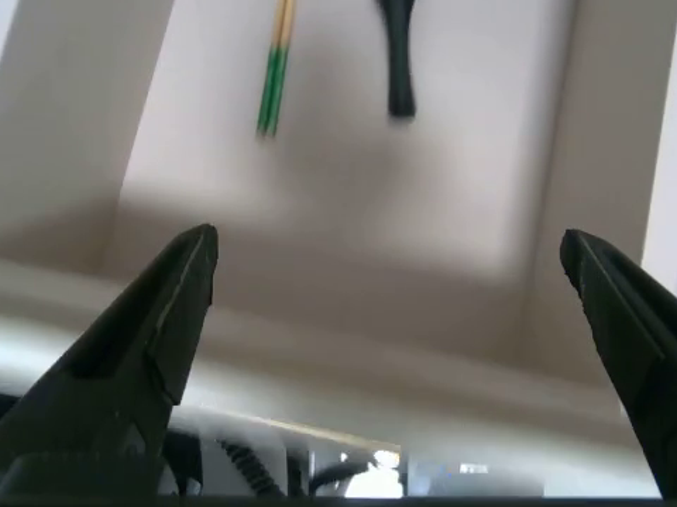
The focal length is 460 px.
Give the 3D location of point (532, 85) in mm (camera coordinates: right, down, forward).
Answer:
(164, -142, 380)

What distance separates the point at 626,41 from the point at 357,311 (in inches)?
10.11

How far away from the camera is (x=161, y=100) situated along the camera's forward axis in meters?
0.372

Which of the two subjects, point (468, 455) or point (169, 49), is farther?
point (169, 49)

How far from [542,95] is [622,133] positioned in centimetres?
13.2

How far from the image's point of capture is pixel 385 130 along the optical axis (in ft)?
1.223

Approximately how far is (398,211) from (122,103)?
219 mm

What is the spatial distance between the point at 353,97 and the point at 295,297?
6.66 inches

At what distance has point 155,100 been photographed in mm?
372

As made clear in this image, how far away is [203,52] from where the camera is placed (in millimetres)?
376

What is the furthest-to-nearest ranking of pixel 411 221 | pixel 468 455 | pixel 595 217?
1. pixel 411 221
2. pixel 595 217
3. pixel 468 455

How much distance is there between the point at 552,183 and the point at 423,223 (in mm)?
102

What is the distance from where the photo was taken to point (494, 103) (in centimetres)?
37.9

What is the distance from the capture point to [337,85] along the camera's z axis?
0.378m

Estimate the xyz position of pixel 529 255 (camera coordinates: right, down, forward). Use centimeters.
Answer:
(14.9, 0.2, 35.4)

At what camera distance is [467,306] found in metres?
0.354

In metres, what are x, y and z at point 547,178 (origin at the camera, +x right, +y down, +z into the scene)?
(0.165, -0.060, 0.355)

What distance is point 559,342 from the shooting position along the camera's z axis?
28.2cm

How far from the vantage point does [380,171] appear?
0.368 m

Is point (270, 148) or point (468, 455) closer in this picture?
point (468, 455)

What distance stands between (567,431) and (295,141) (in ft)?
0.907

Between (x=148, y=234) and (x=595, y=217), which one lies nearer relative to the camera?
(x=595, y=217)

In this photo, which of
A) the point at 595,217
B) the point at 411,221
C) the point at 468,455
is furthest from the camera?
the point at 411,221
